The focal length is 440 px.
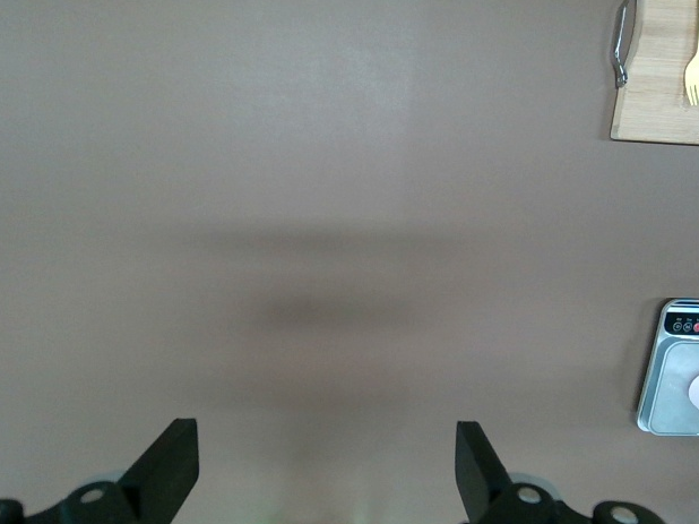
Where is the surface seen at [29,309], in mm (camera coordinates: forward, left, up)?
(565, 411, -61)

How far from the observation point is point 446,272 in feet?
1.868

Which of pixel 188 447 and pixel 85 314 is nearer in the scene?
pixel 188 447

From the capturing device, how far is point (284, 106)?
51.1 centimetres

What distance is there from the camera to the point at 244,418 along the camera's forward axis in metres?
0.615

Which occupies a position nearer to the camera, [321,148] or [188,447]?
[188,447]

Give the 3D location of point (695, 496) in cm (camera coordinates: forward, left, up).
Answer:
(67.7, -54.5, -36.9)

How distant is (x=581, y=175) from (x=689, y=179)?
0.142 m

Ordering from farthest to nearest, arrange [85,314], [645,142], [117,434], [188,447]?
[117,434]
[85,314]
[645,142]
[188,447]

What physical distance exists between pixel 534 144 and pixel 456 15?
175 mm

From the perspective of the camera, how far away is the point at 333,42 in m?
0.495

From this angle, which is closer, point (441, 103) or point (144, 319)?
point (441, 103)

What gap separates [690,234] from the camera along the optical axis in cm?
56.6

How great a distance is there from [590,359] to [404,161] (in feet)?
1.266

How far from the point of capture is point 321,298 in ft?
1.880

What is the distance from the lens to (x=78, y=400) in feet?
1.969

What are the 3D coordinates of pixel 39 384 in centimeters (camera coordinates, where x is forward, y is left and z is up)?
(59.2, 41.9, -16.5)

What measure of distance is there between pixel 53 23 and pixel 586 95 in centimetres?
61.0

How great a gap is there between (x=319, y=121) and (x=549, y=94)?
0.275m

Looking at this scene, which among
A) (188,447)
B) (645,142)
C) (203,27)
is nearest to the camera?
(188,447)

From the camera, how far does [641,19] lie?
0.492 metres

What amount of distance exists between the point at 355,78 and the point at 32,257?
1.490 feet

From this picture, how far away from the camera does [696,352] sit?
58.0cm
